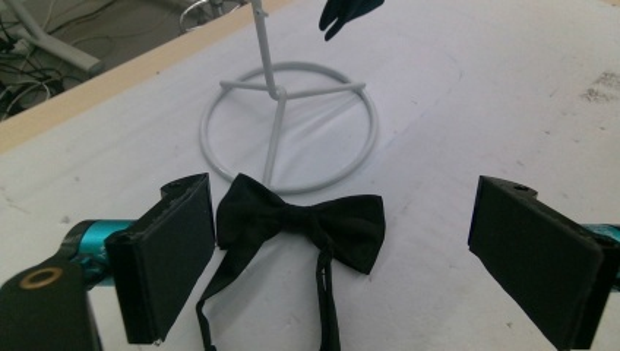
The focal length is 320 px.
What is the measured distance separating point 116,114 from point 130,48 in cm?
143.7

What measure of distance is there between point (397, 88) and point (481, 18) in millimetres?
147

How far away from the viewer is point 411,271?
0.182 meters

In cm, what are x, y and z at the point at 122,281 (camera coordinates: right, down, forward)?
(-3.7, 2.1, 6.3)

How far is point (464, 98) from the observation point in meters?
0.260

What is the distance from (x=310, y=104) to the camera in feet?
0.855

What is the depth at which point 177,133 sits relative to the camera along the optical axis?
0.247 meters

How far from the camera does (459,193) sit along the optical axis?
0.687 feet

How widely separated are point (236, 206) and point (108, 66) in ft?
4.961

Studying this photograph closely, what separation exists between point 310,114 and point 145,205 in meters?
0.137

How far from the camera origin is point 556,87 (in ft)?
0.869

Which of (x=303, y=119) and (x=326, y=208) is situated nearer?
(x=326, y=208)

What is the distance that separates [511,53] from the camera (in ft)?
0.955

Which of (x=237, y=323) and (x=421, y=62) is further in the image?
(x=421, y=62)

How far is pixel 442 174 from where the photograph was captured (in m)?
0.218

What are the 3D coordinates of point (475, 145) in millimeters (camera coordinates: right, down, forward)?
(122, -22, 232)

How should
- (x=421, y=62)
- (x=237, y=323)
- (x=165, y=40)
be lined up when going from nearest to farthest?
(x=237, y=323)
(x=421, y=62)
(x=165, y=40)
